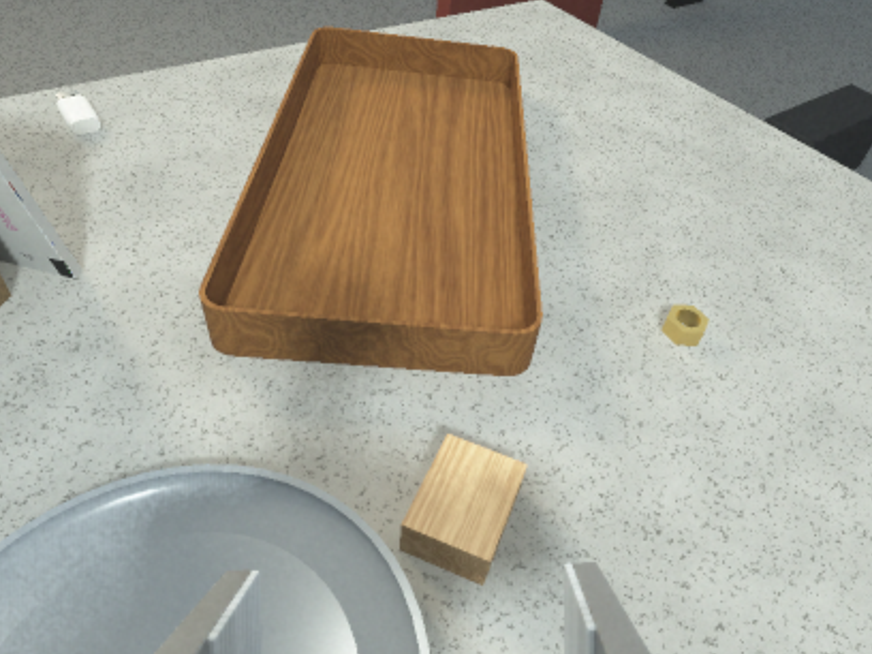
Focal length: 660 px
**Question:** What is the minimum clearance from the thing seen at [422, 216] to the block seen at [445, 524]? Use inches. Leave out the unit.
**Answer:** 2

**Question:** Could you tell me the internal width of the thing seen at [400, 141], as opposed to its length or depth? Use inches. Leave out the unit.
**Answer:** 6

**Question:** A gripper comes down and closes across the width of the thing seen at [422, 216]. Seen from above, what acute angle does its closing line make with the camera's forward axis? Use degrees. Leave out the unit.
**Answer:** 87

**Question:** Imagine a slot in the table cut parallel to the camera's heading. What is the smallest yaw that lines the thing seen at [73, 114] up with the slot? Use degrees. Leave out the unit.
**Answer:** 38

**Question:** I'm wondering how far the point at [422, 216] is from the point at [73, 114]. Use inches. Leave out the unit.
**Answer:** 9

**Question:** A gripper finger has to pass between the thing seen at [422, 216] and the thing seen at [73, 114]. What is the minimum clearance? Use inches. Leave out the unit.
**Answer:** 4

